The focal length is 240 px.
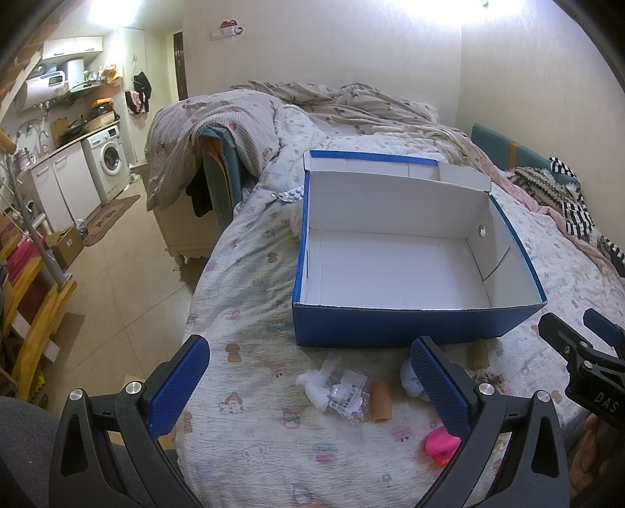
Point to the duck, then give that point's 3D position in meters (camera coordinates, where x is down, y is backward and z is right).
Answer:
[441, 442], at (0.186, -0.174, 0.139)

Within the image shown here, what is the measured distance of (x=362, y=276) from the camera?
1.233ft

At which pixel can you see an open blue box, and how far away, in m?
(407, 328), 0.239 m

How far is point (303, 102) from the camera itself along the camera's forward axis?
131.7 centimetres

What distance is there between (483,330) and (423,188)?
0.784 feet

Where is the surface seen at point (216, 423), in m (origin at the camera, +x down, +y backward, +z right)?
(0.180, -0.217, -0.106)

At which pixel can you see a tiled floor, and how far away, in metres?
(117, 281), 1.062 metres

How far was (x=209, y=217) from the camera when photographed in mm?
851

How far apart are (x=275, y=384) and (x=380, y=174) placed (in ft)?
1.08

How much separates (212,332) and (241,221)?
0.27 meters

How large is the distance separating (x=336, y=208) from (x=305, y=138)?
618mm

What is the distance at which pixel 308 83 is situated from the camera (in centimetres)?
131.4

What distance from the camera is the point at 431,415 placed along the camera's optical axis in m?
0.23

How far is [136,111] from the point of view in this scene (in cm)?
192.3

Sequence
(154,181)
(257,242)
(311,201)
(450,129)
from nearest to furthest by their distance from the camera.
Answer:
(311,201) → (257,242) → (154,181) → (450,129)

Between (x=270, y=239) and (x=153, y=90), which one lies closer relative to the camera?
(x=270, y=239)

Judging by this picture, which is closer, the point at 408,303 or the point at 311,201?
the point at 408,303

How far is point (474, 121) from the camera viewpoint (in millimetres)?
1260

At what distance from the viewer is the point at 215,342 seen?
0.30 meters

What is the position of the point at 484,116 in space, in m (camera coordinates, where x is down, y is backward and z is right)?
(-1.079, -1.130, 1.258)
